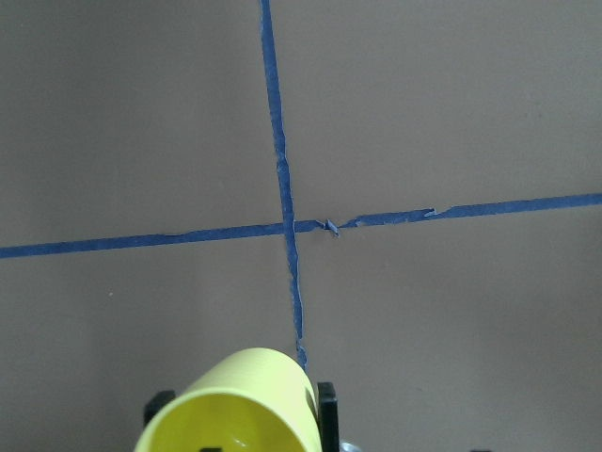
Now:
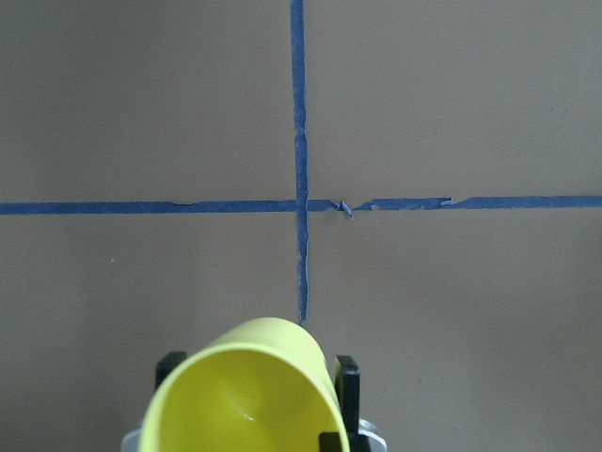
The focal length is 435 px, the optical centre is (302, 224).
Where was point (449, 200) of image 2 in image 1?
[432, 211]
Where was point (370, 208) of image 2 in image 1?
[355, 225]
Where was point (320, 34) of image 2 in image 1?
[292, 62]
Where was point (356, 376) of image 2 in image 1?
[334, 403]
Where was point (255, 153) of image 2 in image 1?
[239, 180]
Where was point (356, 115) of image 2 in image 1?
[333, 136]
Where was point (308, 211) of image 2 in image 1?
[296, 232]
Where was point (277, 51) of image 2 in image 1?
[252, 81]
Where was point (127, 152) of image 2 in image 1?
[116, 189]
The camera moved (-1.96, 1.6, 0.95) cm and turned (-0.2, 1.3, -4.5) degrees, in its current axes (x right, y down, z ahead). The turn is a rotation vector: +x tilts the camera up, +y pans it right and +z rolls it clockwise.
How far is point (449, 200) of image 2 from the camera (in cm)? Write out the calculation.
Same point in image 1: (432, 211)
Lens distortion: small
Corrected for the turn = (432, 211) rotated by (0.2, -1.3, 4.5) degrees = (422, 219)
Parallax in x = 422 - 449 = -27 px
Pixels from centre = 422 - 302 = 120 px
Depth = (focal length · move right - pixels from centre · move ahead) / parallax = (435 · (-1.96) - 120 · 0.95) / (-27) = (-852.6 - 114) / (-27) = -966.6 / (-27) = 35.8 cm
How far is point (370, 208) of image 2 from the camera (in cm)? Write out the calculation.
Same point in image 1: (355, 225)
Lens distortion: small
Corrected for the turn = (355, 225) rotated by (0.2, -1.3, 4.5) degrees = (345, 227)
Parallax in x = 345 - 370 = -25 px
Pixels from centre = 345 - 302 = 43 px
Depth = (focal length · move right - pixels from centre · move ahead) / parallax = (435 · (-1.96) - 43 · 0.95) / (-25) = (-852.6 - 40.85) / (-25) = -893.45 / (-25) = 35.7 cm
